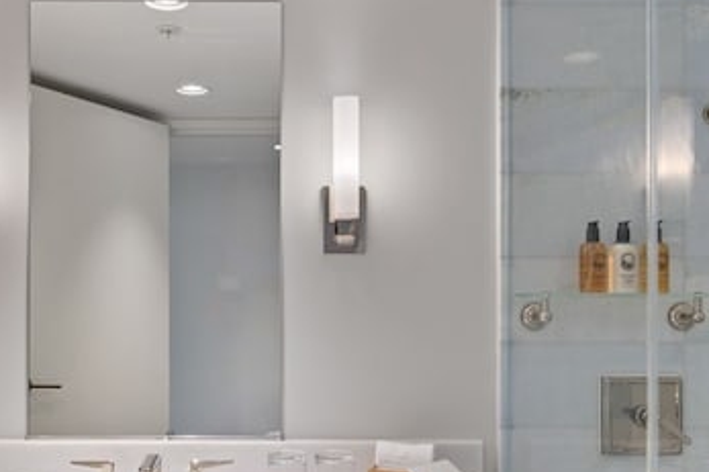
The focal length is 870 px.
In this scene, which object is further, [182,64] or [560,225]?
[182,64]

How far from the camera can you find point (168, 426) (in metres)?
2.04

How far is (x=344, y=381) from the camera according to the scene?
6.89 ft

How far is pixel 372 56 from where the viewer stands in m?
2.17

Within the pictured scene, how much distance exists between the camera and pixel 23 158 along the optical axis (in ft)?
6.78

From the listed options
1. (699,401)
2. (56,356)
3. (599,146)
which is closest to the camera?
(699,401)

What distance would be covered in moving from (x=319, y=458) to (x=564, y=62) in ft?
3.36

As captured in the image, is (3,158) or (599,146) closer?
(599,146)

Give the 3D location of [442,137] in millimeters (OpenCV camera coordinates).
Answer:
(208, -235, 2177)

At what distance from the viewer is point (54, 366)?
2027mm

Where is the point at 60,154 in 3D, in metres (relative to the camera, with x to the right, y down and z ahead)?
(-0.72, -0.20, 2.08)

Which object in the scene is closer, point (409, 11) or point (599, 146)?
point (599, 146)

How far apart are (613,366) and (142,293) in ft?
3.62

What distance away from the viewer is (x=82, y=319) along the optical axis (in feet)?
6.71

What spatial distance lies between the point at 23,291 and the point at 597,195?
1316 millimetres

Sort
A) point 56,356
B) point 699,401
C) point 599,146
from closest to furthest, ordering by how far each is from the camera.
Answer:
1. point 699,401
2. point 599,146
3. point 56,356

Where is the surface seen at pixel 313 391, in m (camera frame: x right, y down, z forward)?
(-0.10, 0.38, 2.09)

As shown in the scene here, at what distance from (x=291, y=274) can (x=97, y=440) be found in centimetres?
62

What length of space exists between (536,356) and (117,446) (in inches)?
39.0

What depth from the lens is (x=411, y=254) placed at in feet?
7.04

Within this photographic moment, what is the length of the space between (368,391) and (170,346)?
1.62 feet

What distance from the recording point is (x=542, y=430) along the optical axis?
187 cm

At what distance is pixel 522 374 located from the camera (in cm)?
201
